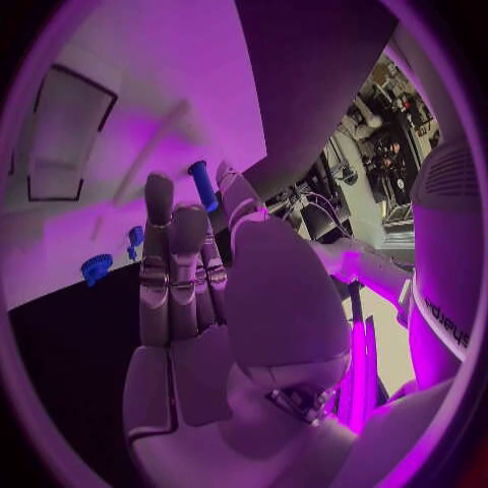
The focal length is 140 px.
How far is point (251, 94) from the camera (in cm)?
9.4
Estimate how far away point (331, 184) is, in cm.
52.3
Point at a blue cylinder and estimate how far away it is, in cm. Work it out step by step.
Position in the image: (197, 170)
Edge pixels: (195, 163), (215, 210)
Size in pixels = sqrt((215 - 195)^2 + (210 - 163)^2) = 51 px
Actual size: about 4.7 cm
Distance = focal length * actual size / size in pixels = 140 * 4.7 / 51 = 12.9 cm
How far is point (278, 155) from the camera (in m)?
0.24
